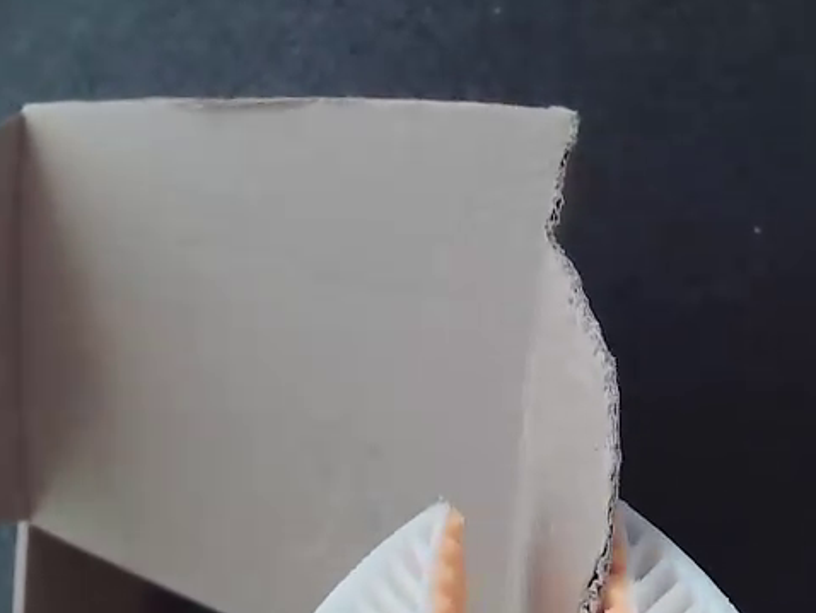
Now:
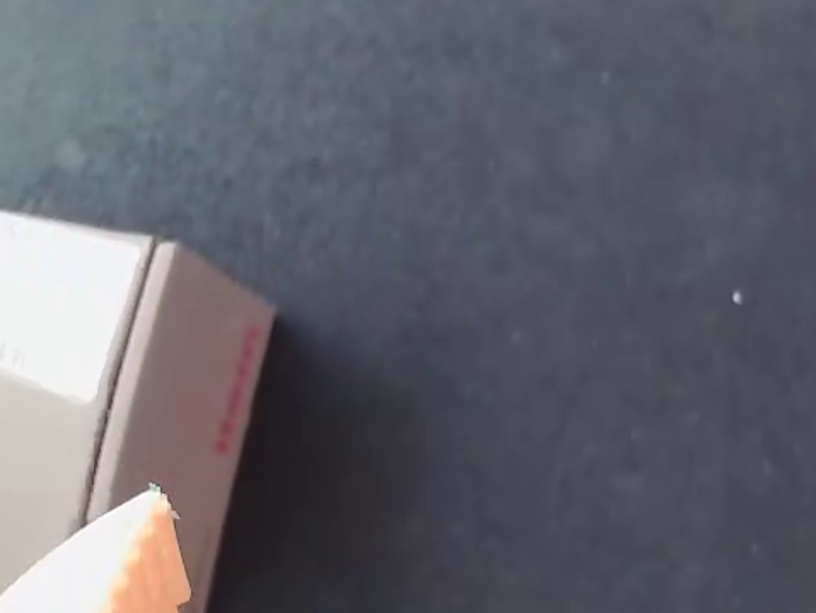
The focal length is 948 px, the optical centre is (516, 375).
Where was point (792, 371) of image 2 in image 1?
out of view
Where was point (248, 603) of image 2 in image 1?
out of view
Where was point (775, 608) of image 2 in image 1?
out of view
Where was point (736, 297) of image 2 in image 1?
out of view
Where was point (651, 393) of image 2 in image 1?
out of view
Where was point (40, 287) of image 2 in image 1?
out of view
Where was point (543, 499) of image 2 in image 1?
out of view
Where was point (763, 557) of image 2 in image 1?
out of view
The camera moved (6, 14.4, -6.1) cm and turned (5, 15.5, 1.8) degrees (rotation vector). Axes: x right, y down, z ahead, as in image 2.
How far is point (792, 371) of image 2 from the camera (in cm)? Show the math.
Match in image 1: out of view, so can't triangulate
Depth: about 30.8 cm
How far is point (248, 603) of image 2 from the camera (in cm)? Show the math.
Match in image 1: out of view, so can't triangulate
Depth: about 31.0 cm
